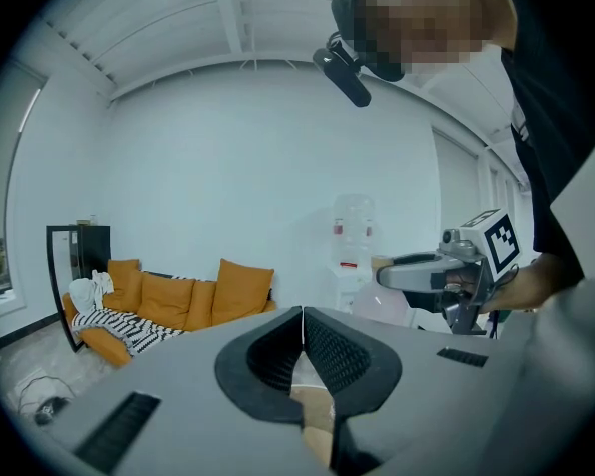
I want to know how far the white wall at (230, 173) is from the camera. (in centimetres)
113.7 centimeters
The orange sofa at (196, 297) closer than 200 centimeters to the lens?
Yes
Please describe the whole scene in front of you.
You are in a bright room with pale walls, with a grey surface in front of you and a sofa with cushions and a striped blanket at the back left. A water dispenser stands near the far wall. On the right, a person in dark clothing is by a handheld gripper that has a black-and-white marker on it.
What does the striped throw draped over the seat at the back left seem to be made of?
It seems to be made of fabric.
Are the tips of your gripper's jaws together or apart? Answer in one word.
Together
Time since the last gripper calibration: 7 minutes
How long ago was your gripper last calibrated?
Your gripper was last calibrated 7 minutes ago.
